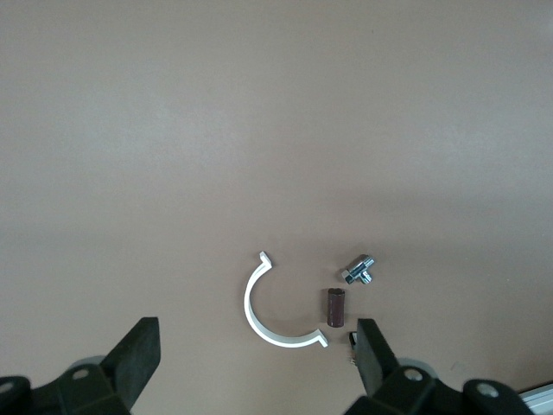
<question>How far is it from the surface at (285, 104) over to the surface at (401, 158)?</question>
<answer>The 3D distance between the surface at (285, 104) and the surface at (401, 158) comes to 21.4 cm.</answer>
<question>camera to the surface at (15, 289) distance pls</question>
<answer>Measured from the camera, the surface at (15, 289) is 59.6 cm away.</answer>
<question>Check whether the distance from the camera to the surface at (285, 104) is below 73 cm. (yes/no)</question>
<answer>Yes</answer>
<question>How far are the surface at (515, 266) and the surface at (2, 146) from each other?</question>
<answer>The real-world distance between the surface at (515, 266) and the surface at (2, 146) is approximately 90.9 cm.</answer>
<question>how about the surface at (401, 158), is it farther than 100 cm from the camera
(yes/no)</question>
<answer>No</answer>
